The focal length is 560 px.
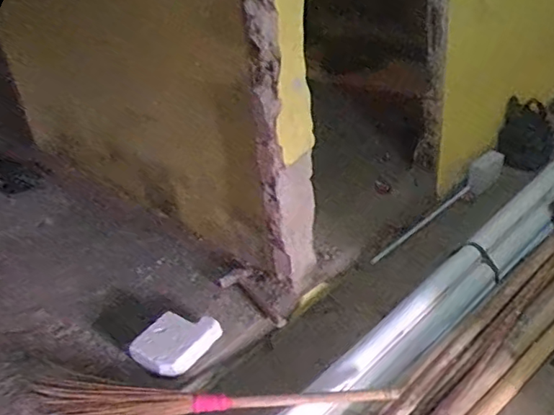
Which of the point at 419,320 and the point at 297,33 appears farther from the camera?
the point at 419,320

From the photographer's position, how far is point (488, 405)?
165.0 centimetres

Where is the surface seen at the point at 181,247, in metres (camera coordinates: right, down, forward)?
(-0.371, 0.156, 2.174)

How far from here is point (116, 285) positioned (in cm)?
224.5

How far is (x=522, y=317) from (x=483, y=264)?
0.252 metres

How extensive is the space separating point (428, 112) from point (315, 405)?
1.340 metres

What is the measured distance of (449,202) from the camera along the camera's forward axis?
2.503 meters

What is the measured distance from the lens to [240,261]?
2.097 m

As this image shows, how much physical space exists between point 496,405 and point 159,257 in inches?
51.56

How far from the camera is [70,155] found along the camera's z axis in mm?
2020

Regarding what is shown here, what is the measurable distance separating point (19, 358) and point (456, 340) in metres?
1.420

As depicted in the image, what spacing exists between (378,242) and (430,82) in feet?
2.329

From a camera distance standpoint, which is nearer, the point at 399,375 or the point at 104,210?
the point at 399,375

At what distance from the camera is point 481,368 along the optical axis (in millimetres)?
1729

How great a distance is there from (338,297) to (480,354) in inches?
24.47

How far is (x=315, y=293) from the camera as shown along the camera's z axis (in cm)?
214.4

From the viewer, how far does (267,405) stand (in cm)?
160.9

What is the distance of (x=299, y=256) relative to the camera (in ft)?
6.677

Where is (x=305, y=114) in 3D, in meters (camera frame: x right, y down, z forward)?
(0.086, -0.284, 1.710)

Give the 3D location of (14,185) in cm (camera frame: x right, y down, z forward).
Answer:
(-107.5, -9.0, 229.5)

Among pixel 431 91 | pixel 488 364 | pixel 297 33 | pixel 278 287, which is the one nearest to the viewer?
pixel 297 33

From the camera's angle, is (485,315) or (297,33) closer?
(297,33)

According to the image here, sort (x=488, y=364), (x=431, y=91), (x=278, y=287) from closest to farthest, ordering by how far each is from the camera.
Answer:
(x=488, y=364)
(x=278, y=287)
(x=431, y=91)
